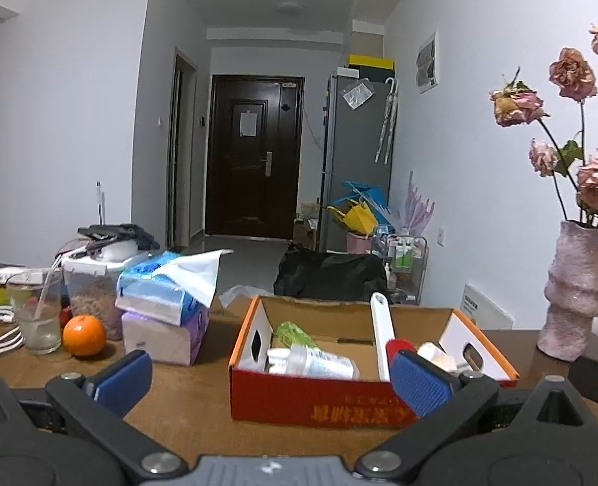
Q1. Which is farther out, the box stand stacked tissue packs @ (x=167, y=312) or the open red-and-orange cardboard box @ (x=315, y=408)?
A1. The box stand stacked tissue packs.

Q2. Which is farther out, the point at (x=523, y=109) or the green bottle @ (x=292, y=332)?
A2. The green bottle @ (x=292, y=332).

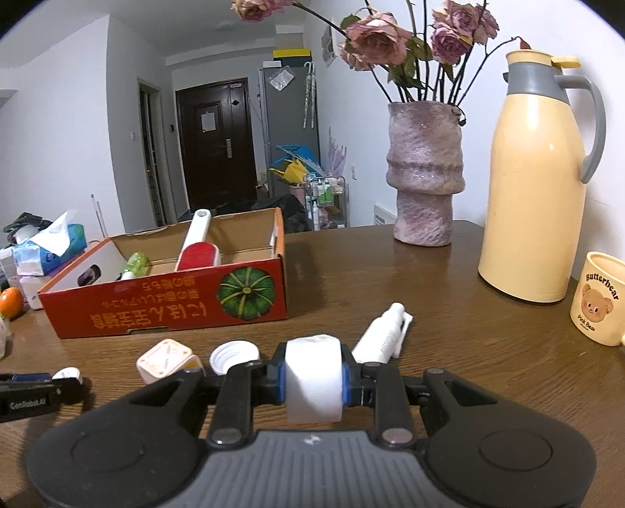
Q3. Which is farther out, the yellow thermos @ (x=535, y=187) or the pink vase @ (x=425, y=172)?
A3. The pink vase.

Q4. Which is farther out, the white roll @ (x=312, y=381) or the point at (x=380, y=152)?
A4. The point at (x=380, y=152).

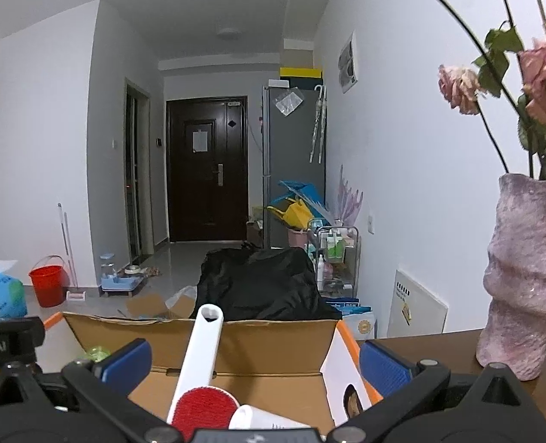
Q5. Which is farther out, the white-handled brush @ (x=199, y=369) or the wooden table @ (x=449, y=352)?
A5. The wooden table.

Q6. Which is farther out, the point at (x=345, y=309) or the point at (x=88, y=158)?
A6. The point at (x=88, y=158).

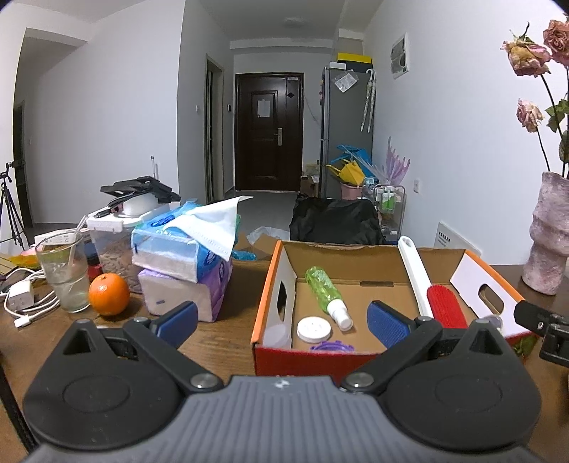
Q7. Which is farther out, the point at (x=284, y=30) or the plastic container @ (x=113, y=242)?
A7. The point at (x=284, y=30).

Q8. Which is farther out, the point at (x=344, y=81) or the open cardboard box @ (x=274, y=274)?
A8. The point at (x=344, y=81).

